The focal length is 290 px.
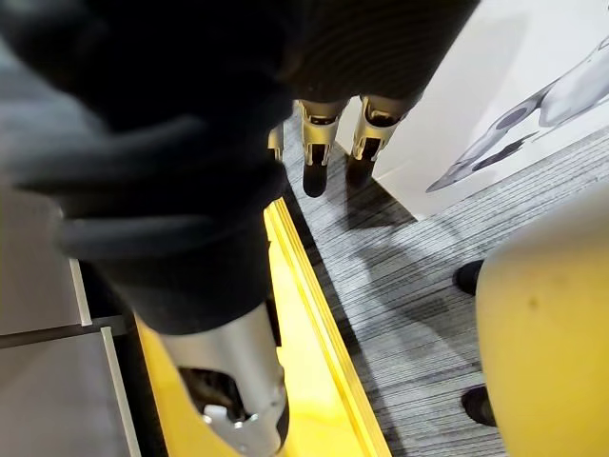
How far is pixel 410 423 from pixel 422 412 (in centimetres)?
3.6

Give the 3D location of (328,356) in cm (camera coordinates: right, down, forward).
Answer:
(5.1, 17.9, 44.7)

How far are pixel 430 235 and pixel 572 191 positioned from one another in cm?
21.2

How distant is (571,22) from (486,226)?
387 millimetres

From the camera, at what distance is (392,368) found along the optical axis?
1.932 ft

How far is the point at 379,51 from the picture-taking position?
0.220 feet

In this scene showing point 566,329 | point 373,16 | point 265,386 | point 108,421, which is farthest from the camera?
point 108,421

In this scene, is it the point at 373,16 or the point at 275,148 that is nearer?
the point at 373,16

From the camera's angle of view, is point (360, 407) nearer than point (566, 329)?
No

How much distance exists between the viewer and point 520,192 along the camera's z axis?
472 millimetres

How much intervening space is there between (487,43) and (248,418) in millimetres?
211

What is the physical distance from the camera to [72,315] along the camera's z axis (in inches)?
33.30

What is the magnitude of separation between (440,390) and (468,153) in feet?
1.486

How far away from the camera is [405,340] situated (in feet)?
1.883

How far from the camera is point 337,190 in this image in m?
0.649

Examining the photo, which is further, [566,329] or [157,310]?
[566,329]

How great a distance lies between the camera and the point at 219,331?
0.220 ft

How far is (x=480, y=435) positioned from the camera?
51.1cm

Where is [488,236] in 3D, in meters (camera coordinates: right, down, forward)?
(0.331, -0.008, 0.493)

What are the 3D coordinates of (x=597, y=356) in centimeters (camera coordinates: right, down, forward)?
(11.3, 4.3, 10.5)

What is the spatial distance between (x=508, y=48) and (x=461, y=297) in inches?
17.84

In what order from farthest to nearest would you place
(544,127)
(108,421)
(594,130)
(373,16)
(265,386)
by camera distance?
(108,421) > (594,130) > (544,127) > (265,386) > (373,16)

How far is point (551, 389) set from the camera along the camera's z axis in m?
0.121
